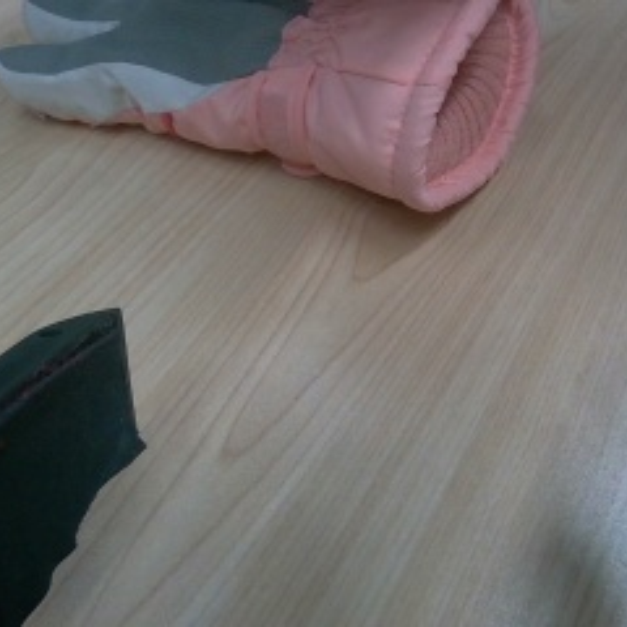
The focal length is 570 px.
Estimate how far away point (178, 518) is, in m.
0.124
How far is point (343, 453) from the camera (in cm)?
13.0
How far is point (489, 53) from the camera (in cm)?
17.1
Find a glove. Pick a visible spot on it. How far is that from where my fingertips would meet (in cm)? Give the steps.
Where the fingertips would meet: pixel (403, 351), depth ≈ 11.4 cm
Glove: pixel (372, 87), depth ≈ 14.7 cm
Ahead = object depth - fingertip depth = 14.7 - 11.4 = 3.3 cm
Right of the fingertips ≈ -0.5 cm
Down from the fingertips ≈ -6.6 cm
Straight-line distance = √(ahead² + right² + down²) = √(3.3² + (-0.5)² + (-6.6)²) = 7.4 cm
